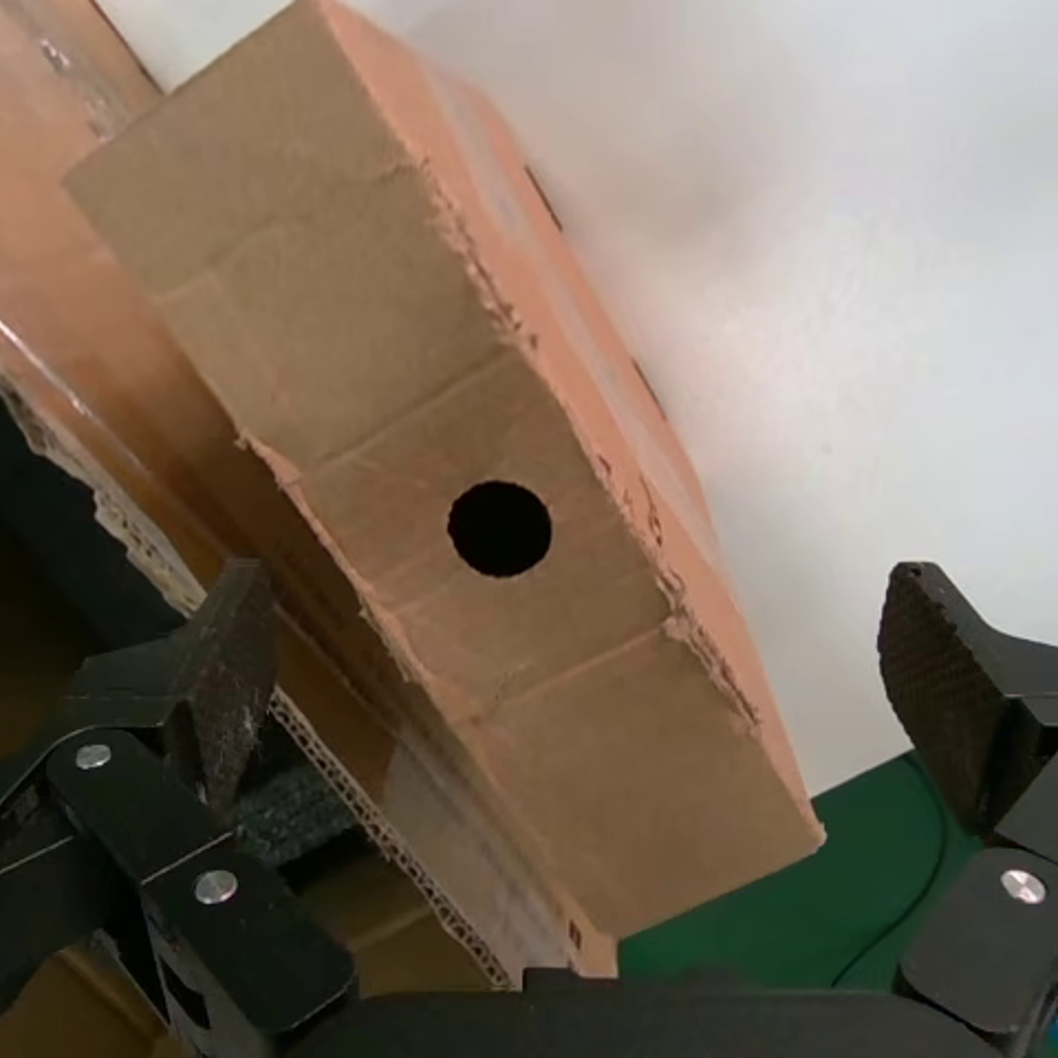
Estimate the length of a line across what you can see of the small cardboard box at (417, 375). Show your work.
Real size ≈ 17.9 cm
Edges: (227, 55), (724, 891)
Size in the image = √((724 - 227)² + (891 - 55)²) = 973 px
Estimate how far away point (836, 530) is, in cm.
43.2
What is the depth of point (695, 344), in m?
0.398
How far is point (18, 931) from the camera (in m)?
0.098
